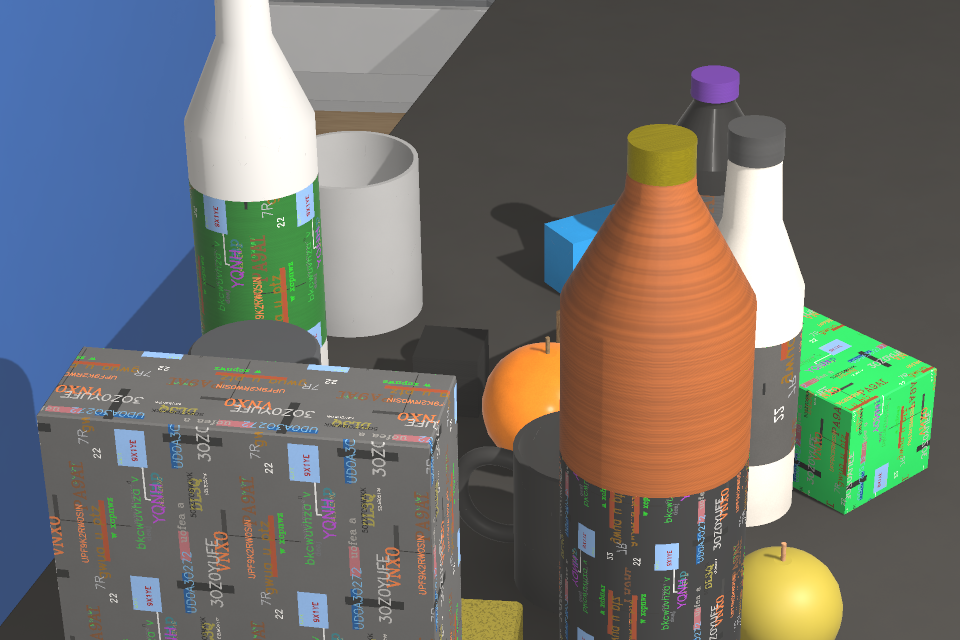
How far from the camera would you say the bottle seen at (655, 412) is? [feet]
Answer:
approximately 3.2 feet
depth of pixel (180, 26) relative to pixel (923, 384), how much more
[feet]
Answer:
approximately 3.1 feet
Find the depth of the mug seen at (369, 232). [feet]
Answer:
approximately 4.7 feet
